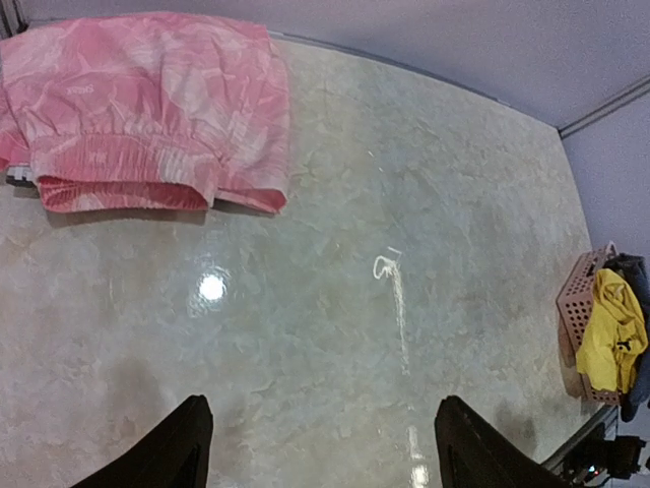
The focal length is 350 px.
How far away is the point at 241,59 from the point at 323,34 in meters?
0.21

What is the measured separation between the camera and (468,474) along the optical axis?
0.236 ft

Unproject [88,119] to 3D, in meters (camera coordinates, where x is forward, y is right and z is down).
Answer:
(0.233, -0.195, -0.100)

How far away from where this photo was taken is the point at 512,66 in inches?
21.19

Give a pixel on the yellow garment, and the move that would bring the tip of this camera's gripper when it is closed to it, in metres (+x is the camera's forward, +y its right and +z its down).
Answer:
(612, 325), offset (0.342, 0.497, 0.096)

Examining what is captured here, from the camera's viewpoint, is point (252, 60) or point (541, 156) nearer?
point (252, 60)

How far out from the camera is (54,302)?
25.0cm

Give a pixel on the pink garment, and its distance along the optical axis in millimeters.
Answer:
(152,102), 256 millimeters

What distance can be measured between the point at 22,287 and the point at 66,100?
17.6 cm

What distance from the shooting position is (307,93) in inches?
16.67

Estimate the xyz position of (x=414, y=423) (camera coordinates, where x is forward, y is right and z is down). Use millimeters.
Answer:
(364, 110, 220)

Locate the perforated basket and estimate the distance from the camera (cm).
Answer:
(575, 305), 50.0 cm

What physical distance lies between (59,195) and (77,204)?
19mm

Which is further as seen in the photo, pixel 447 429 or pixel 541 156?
pixel 541 156

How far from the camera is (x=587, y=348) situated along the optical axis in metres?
0.45

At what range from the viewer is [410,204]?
1.450 feet

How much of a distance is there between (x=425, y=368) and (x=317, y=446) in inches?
6.30

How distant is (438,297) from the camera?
42.3cm

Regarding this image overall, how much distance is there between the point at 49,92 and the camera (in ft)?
0.72

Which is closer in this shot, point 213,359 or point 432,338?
point 213,359
